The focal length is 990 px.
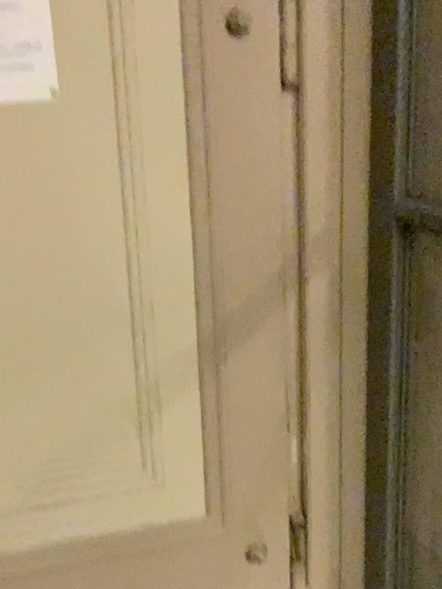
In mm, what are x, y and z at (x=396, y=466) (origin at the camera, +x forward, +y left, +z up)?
(2565, -463, -453)

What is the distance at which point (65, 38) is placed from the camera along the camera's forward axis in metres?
2.12

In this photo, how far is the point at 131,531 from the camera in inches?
94.2

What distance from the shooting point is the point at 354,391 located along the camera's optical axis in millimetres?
2443

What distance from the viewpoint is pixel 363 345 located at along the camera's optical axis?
2.42 m

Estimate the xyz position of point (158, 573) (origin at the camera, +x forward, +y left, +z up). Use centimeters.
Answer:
(243, 16, -70)

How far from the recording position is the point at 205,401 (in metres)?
2.37

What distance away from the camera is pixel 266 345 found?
2398 mm

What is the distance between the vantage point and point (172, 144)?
223 cm

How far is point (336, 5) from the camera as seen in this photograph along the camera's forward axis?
225 cm

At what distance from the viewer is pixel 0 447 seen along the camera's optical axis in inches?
89.0

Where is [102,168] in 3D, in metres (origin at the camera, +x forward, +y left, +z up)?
(2.20, 0.25, 0.27)
